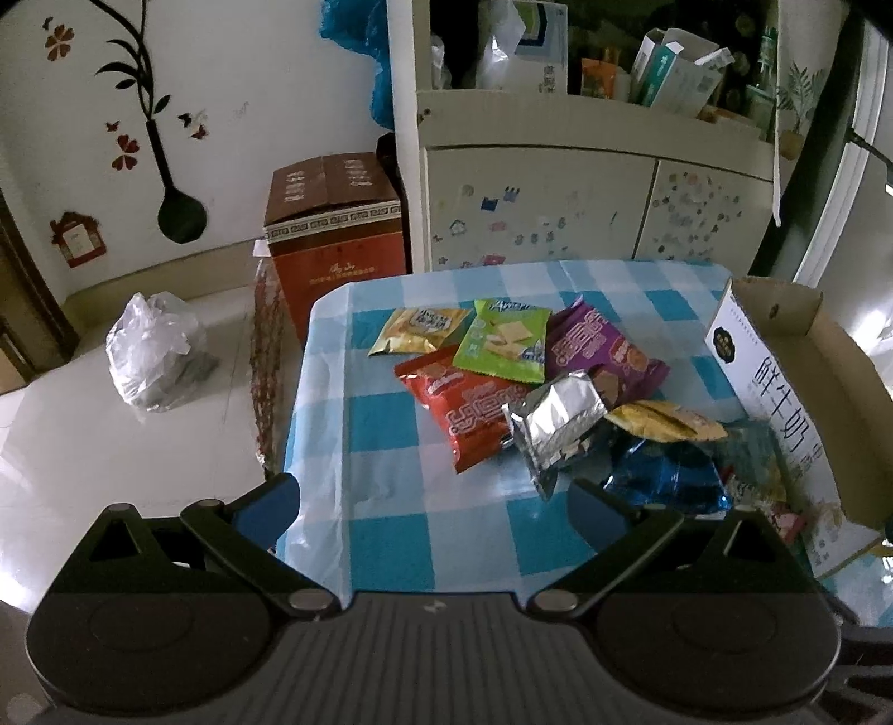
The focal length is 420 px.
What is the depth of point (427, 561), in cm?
25.2
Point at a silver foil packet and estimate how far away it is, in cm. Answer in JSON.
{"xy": [553, 427], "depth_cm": 26.8}
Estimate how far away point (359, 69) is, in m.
0.62
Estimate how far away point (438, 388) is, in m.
0.30
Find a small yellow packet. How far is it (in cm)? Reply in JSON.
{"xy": [419, 329], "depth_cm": 35.9}
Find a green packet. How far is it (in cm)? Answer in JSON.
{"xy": [503, 341], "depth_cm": 32.5}
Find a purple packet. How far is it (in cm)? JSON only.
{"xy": [603, 352], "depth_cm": 32.4}
